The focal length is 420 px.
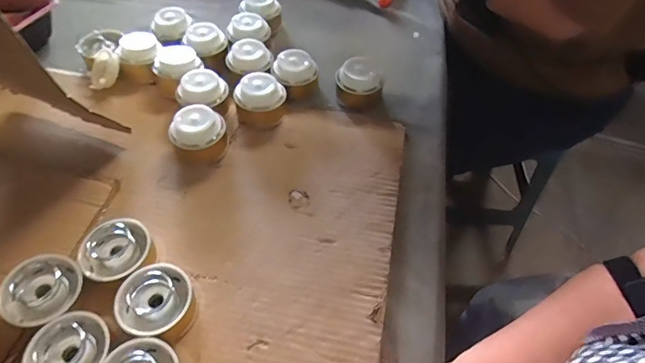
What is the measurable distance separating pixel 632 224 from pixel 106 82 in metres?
1.257

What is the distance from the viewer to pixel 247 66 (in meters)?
0.583

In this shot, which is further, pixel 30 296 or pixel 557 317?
pixel 30 296

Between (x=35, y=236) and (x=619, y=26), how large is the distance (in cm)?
77.0

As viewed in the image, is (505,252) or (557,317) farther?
(505,252)

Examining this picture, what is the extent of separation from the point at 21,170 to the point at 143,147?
0.457ft

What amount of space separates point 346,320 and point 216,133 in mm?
264

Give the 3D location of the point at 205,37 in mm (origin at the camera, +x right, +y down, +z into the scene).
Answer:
(-168, -207, 605)

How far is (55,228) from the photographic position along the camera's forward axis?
1.517 ft

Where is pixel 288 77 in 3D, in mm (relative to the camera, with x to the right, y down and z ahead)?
(-47, -141, 571)

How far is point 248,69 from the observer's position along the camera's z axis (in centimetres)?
58.4

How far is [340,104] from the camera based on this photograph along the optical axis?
0.596 metres

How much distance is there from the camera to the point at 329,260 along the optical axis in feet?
1.471

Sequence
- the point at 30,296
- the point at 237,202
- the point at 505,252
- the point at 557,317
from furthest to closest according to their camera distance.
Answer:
the point at 505,252 > the point at 237,202 > the point at 30,296 > the point at 557,317

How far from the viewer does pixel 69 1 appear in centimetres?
70.7

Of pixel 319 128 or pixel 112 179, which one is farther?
pixel 319 128

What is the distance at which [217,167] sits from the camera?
520 millimetres

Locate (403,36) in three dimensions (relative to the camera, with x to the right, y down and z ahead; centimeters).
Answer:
(13.1, -23.3, 67.6)

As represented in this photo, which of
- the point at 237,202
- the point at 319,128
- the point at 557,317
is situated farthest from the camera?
the point at 319,128

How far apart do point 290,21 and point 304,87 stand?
20.4 cm

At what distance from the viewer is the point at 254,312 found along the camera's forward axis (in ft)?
1.355

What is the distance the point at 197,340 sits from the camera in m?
0.396

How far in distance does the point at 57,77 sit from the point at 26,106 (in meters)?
0.067
